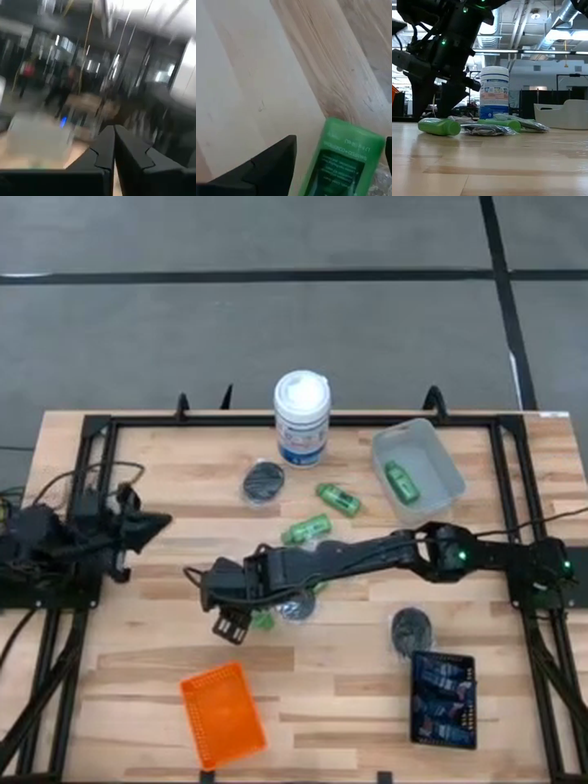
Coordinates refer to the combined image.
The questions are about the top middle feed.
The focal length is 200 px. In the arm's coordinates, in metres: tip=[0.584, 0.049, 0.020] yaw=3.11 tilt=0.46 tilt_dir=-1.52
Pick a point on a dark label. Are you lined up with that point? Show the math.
Dark label: pixel (340, 170)
Spot straight below the gripper: (341, 144)
Error right in the image ≈ -0.002 m
Error up in the image ≈ -0.014 m
Image right, in the arm's axes = (cos(yaw), sin(yaw)) = (cos(3.11), sin(3.11)) = (-1.000, 0.032)
Image up, in the arm's axes = (-sin(yaw), cos(yaw)) = (-0.032, -1.000)
Move = error right × image right + error up × image up = -0.002 × (-1.000, 0.032) + (-0.014) × (-0.032, -1.000) = (0.002, 0.014) m
Target = tip + move = (0.584, 0.049) + (0.002, 0.014) = (0.586, 0.063) m
Length of the move = √(0.002² + 0.014²) = 0.014 m
Lined up (within 0.02 m)? 0.014 < 0.02, so yes
